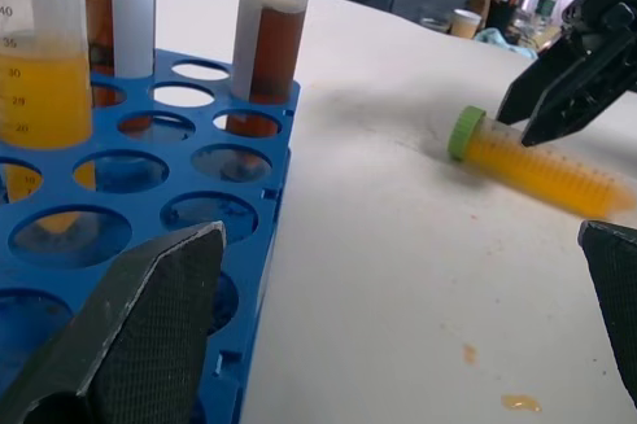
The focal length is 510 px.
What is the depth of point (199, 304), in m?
0.087
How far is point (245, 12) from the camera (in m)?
0.215
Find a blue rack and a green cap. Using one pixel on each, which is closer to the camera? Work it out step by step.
Blue rack: at (187, 173), depth ≈ 17.1 cm
Green cap: at (472, 116), depth ≈ 31.7 cm
Compare the depths: 17.1 < 31.7
Closer to the camera: blue rack
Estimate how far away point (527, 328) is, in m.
0.203
